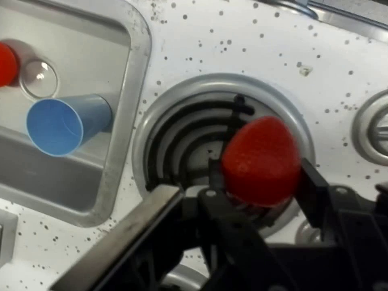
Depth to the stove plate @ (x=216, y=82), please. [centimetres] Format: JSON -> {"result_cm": 21.0}
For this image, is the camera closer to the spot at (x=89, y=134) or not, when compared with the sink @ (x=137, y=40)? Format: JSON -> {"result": false}
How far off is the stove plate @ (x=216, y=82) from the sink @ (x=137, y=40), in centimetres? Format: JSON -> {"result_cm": 6.2}
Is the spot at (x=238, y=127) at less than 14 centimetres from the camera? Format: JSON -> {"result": false}
